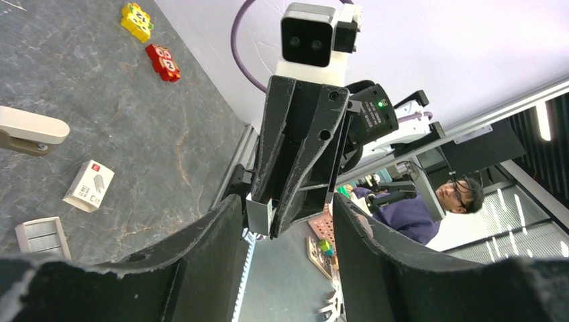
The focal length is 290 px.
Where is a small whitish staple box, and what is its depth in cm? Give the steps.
Position in the image: (84, 197)
Edges: (78, 208), (102, 165)
Span in the image = √((102 - 78)² + (208 - 165)²) = 49 px
True span ≈ 5.5 cm
Depth = focal length · true span / span in the image = 290 · 5.5 / 49 = 32.6 cm
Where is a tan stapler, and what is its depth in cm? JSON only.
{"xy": [32, 132], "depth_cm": 27.4}
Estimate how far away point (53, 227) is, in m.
0.280
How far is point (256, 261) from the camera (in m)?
0.573
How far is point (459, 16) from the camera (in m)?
0.648
